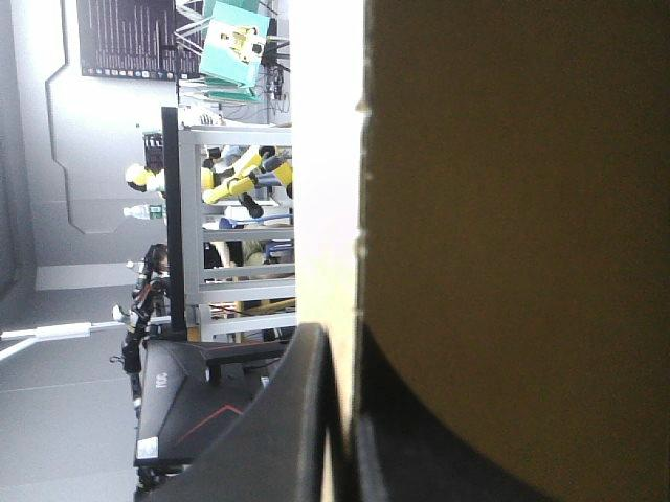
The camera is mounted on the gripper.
**Question:** Compare the depth of the point at (95, 42) and the point at (288, 247); which is closer to the camera?
a: the point at (288, 247) b: the point at (95, 42)
**Answer:** a

**Question:** Please report the distance between the lens and the point at (412, 408).
a: 0.08 m b: 0.13 m
**Answer:** a

**Question:** What's the camera depth reading for the point at (135, 18)?
a: 3.08 m b: 5.37 m c: 1.01 m d: 1.76 m
**Answer:** b

**Question:** camera to the point at (90, 59) distance pls
a: 9.77 m b: 5.30 m
**Answer:** b

**Question:** The point at (147, 55) — depth?
a: 1.17 m b: 11.71 m c: 2.52 m d: 5.43 m
**Answer:** d

**Question:** distance camera the point at (103, 217)
a: 12.00 m b: 5.50 m
**Answer:** b

